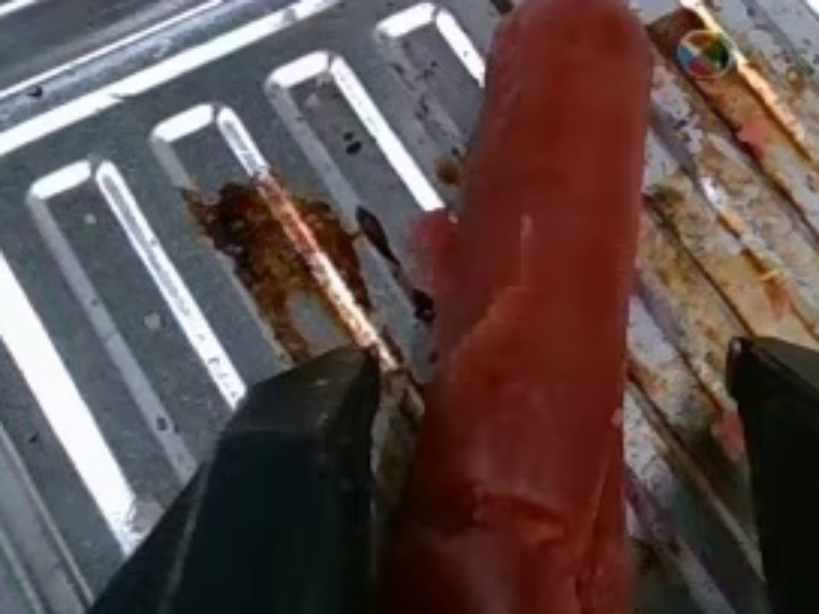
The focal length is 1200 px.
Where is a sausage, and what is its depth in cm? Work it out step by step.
Location: (504, 564)
Edge pixels: (404, 497), (621, 496)
Apparent size = √((621 − 404)² + (497 − 496)²) = 217 px
Actual size ≈ 1.6 cm
Distance from the camera = focal length × actual size / apparent size = 1200 × 1.6 / 217 = 8.8 cm
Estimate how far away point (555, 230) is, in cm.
10.0
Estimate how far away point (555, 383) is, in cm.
9.1
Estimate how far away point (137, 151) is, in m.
0.117
